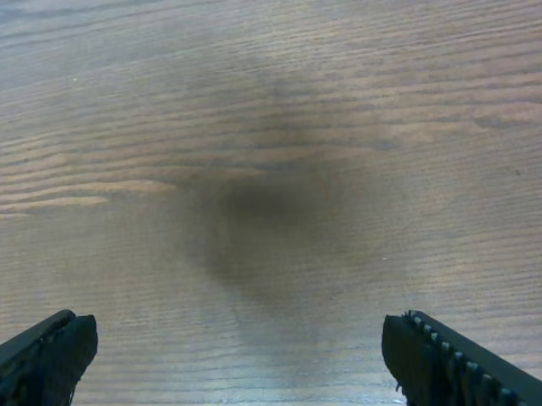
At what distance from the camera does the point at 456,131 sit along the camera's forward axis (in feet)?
0.967

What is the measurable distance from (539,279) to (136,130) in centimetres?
32.7

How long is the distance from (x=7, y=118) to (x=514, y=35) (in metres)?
0.464

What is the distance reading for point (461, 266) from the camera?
26.3 cm

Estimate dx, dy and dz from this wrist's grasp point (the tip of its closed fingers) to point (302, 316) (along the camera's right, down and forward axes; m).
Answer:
(0.030, 0.046, 0.165)

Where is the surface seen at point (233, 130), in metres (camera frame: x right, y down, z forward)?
(-0.033, -0.062, 0.312)

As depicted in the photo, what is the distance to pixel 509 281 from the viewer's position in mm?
257

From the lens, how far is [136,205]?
297 millimetres

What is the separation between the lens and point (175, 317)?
10.46 inches

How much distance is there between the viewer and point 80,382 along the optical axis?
25.5 cm

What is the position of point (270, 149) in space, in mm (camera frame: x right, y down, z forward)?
(-1, -44, 303)

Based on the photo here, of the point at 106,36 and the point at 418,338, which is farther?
the point at 106,36

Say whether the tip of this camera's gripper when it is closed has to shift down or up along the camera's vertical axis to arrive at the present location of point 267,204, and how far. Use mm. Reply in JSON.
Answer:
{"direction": "up", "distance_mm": 33}

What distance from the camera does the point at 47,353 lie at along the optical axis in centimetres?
7.6

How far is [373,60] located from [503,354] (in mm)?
241

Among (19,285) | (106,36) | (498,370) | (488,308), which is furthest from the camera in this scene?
(106,36)

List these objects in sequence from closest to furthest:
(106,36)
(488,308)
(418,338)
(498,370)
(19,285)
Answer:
1. (498,370)
2. (418,338)
3. (488,308)
4. (19,285)
5. (106,36)

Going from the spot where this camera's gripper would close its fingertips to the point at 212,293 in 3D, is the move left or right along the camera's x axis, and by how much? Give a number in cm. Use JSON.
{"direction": "left", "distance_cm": 3.5}

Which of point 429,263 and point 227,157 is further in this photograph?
point 227,157

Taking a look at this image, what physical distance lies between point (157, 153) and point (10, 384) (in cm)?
26.4

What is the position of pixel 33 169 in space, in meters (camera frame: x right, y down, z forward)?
(-0.217, -0.031, 0.316)

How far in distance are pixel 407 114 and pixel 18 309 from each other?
349 mm

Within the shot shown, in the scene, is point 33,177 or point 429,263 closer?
point 429,263

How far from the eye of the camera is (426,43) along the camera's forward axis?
1.061ft

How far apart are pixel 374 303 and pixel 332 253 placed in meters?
0.044

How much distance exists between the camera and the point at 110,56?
350 millimetres

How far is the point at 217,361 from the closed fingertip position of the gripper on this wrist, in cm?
17.9
